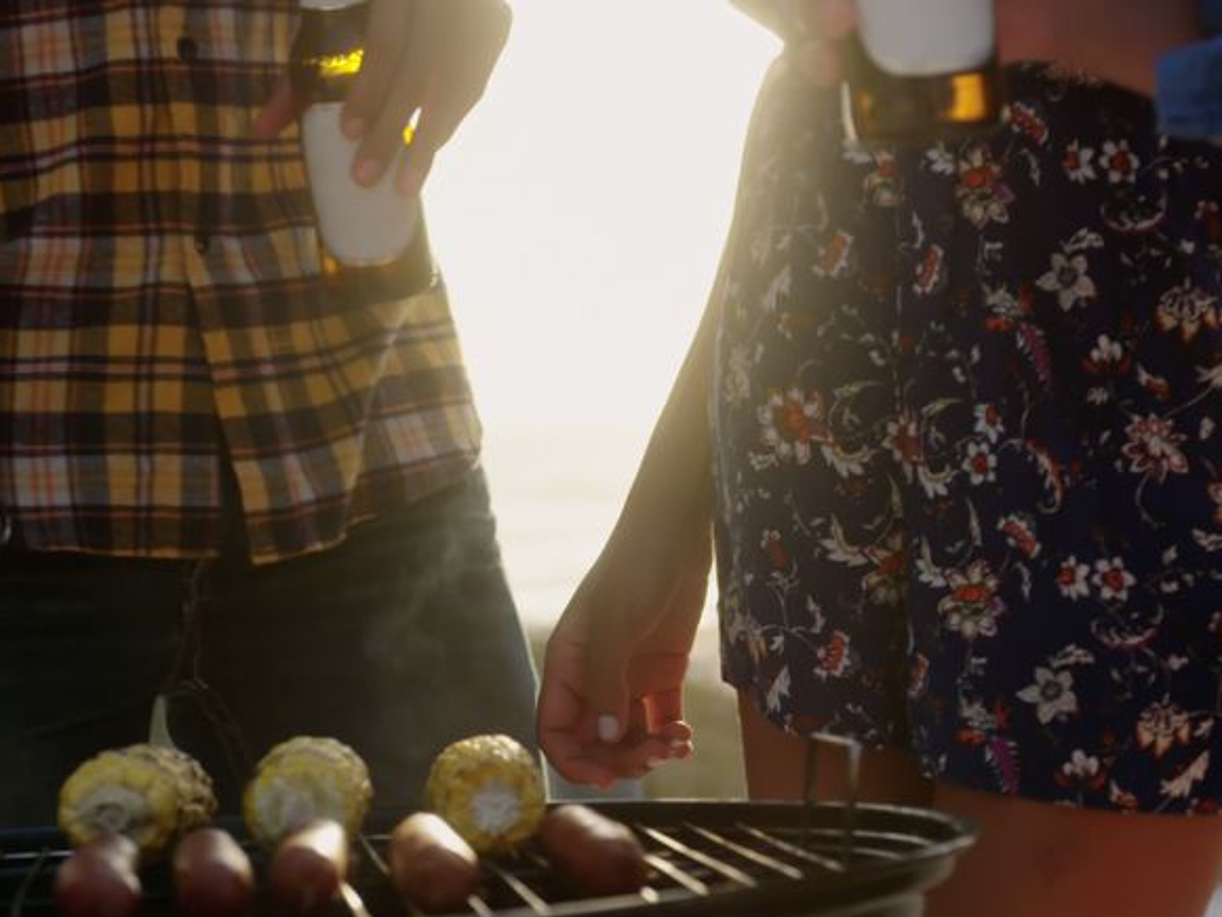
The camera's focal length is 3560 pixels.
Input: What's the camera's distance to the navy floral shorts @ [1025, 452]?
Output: Looks like 1.9 meters.
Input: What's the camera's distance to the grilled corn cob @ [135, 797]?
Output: Looks like 1.8 meters.
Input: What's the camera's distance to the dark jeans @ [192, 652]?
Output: Looks like 2.3 meters.
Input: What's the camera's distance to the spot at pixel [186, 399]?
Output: Looks like 2.3 meters.
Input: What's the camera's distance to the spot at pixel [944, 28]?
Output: Looks like 1.7 meters.
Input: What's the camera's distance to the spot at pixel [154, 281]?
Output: Looks like 2.3 meters.
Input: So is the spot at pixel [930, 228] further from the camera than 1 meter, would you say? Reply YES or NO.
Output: YES.
